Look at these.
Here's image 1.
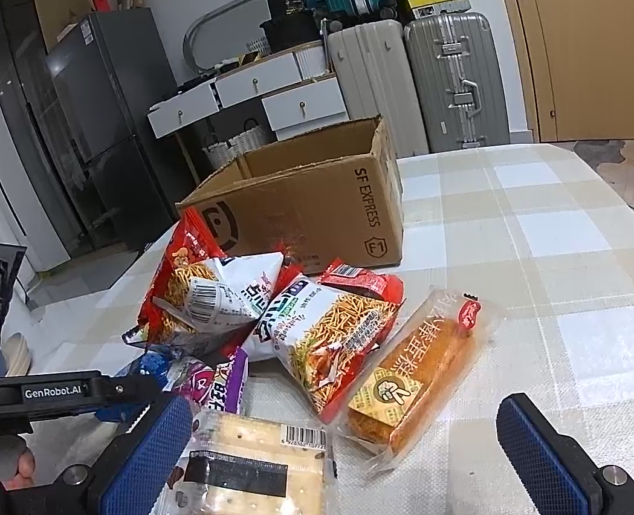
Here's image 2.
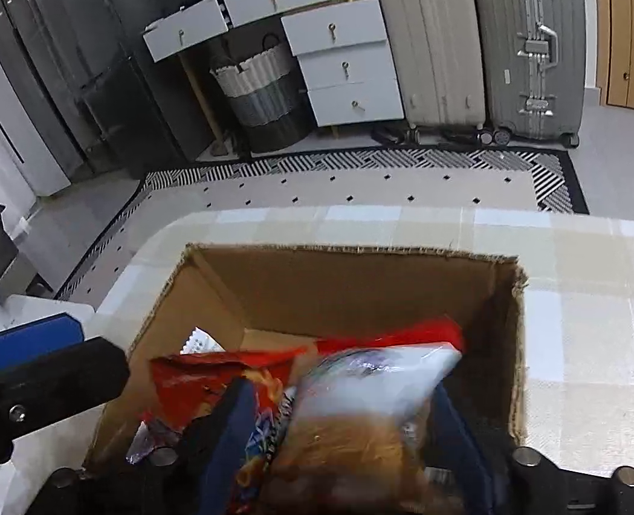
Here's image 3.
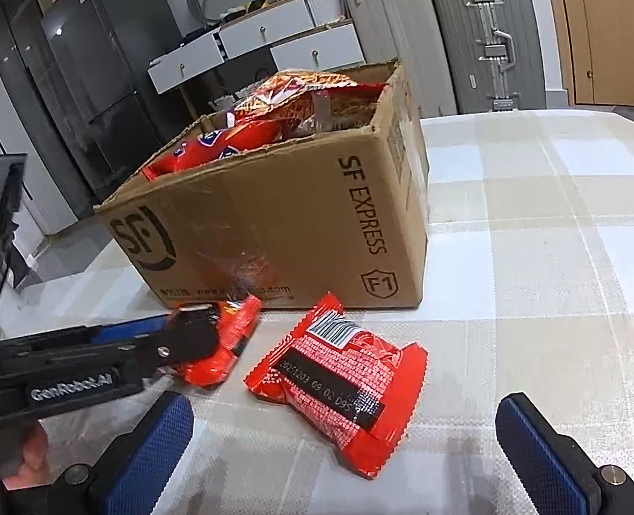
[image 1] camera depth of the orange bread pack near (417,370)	19.1 cm
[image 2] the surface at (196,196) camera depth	167.0 cm
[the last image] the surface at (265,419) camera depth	17.5 cm
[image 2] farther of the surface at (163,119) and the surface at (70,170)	the surface at (70,170)
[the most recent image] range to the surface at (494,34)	112.2 cm
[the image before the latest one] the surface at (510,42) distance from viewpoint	99.9 cm
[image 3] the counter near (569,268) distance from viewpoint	18.1 cm
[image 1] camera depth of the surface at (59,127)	208.1 cm
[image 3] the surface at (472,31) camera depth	114.9 cm
